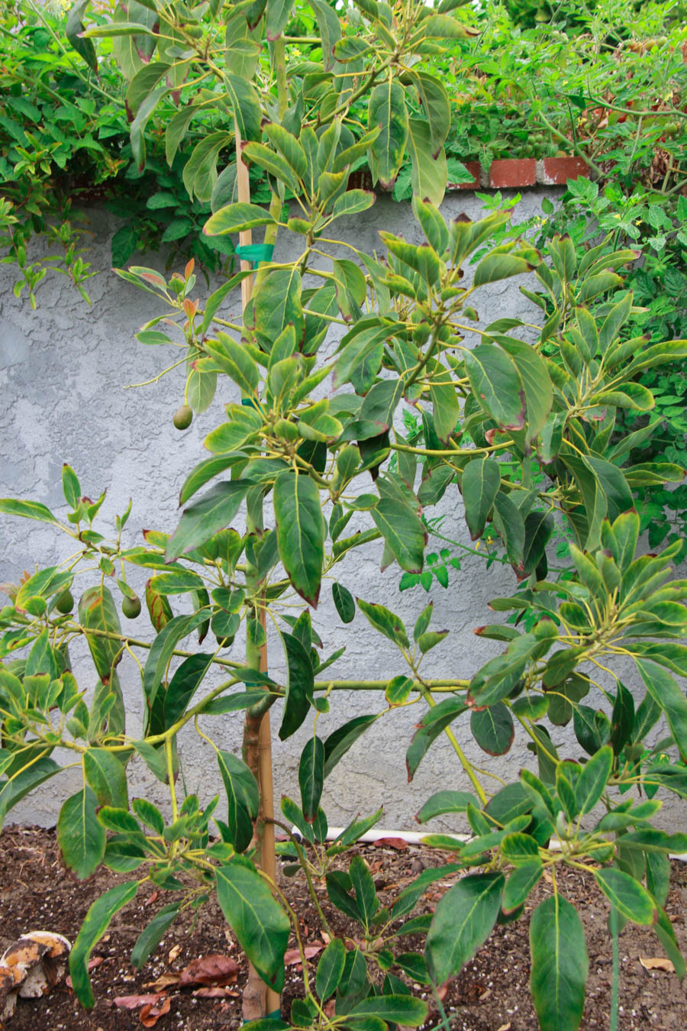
Measure longest side of the bamboo stake seen at 265,733. Answer in a sentence. End to end, the bamboo stake seen at 265,733 spans about 4.9 feet.
How far from the camera would you say the bamboo stake seen at 265,733 is? Answer in a sentence. The depth of the bamboo stake seen at 265,733 is 5.4 feet.
